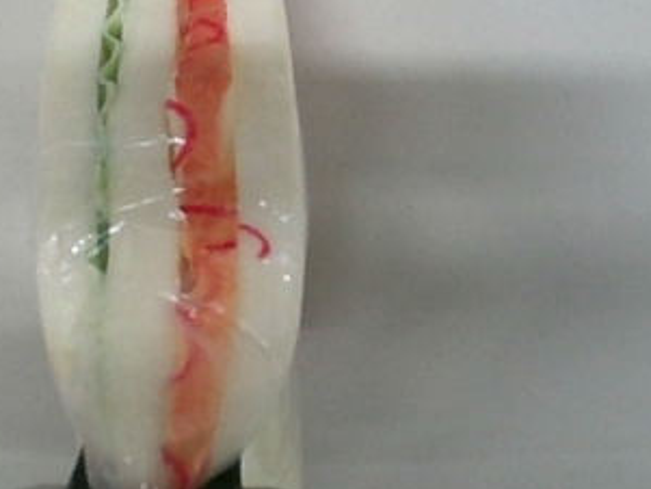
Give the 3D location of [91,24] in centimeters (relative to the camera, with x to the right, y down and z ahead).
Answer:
(-4.7, -4.4, 16.3)

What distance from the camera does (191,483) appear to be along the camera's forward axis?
13.4 cm

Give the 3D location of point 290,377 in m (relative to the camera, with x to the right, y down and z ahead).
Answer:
(-0.011, 0.040, 0.256)

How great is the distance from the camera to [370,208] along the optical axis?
24.0 cm

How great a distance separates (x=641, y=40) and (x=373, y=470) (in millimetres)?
149

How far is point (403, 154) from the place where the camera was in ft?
0.772

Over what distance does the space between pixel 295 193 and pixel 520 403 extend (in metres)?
0.145

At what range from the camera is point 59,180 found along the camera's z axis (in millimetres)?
148

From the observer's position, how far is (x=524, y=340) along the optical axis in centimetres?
26.0

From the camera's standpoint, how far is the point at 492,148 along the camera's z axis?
0.238m

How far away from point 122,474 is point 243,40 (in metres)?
0.083

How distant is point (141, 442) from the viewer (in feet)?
0.437

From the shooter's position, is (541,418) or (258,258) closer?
(258,258)

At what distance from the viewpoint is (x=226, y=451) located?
0.137 meters

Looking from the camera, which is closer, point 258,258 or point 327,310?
point 258,258

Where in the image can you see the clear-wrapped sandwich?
(174, 215)

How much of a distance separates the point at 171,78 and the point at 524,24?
0.365 feet

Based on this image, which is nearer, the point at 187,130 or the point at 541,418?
the point at 187,130
